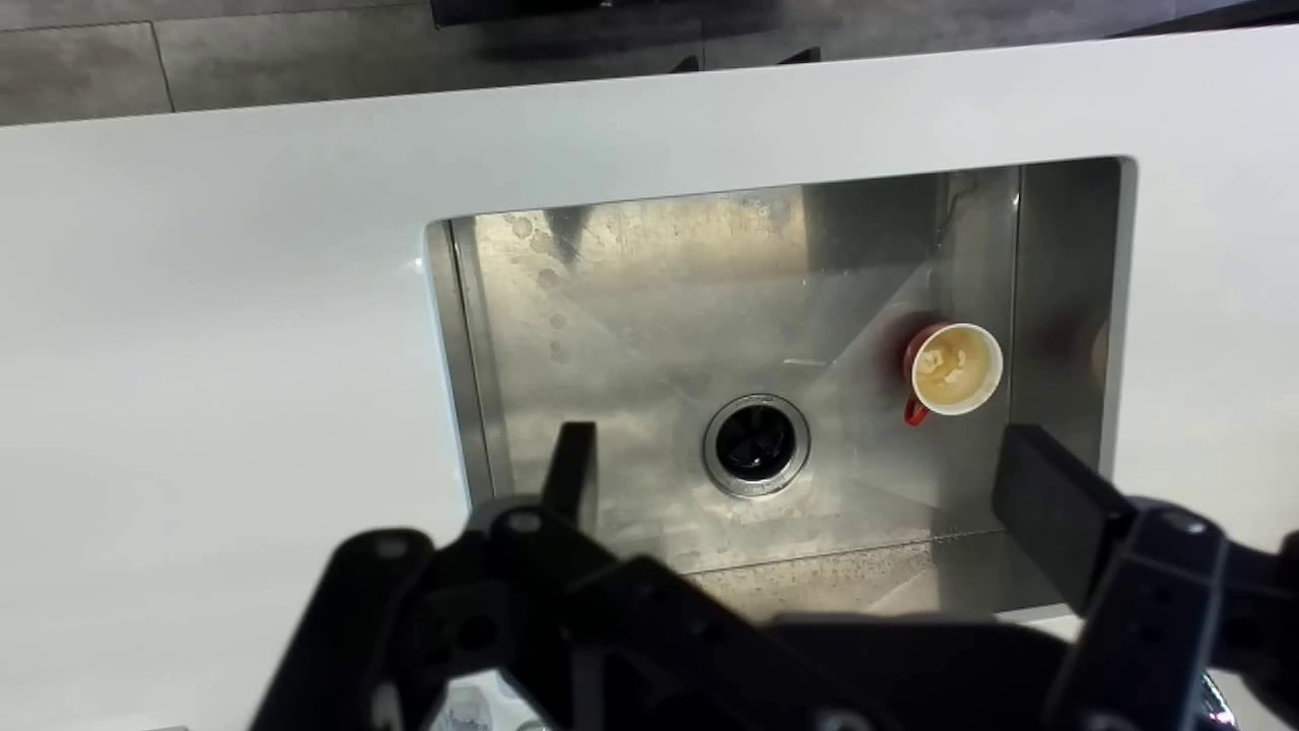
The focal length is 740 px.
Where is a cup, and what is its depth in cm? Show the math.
Position in the image: (954, 370)
Opposite edges: (953, 323), (954, 415)
Apparent size = sqrt((954 - 953)^2 + (415 - 323)^2) = 92 px
Real size ≈ 8.7 cm
Distance = focal length * real size / apparent size = 740 * 8.7 / 92 = 70.0 cm
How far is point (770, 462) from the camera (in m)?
0.734
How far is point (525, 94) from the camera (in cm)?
52.7
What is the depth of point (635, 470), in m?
0.722
